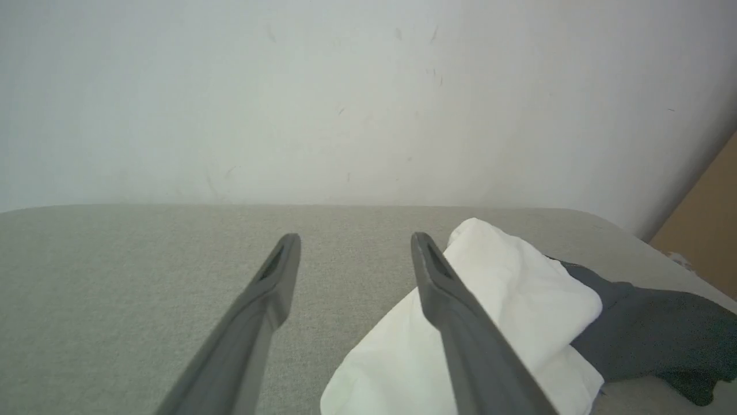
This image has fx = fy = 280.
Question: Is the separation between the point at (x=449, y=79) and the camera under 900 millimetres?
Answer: Yes

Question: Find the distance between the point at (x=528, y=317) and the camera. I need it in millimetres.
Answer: Its depth is about 253 millimetres.

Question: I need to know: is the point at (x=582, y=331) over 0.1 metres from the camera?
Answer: Yes

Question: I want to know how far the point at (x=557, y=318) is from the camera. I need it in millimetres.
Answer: 248 millimetres.

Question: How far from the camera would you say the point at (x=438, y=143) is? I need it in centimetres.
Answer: 58.7 centimetres, roughly.

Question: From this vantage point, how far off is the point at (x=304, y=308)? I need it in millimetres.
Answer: Its depth is about 255 millimetres.

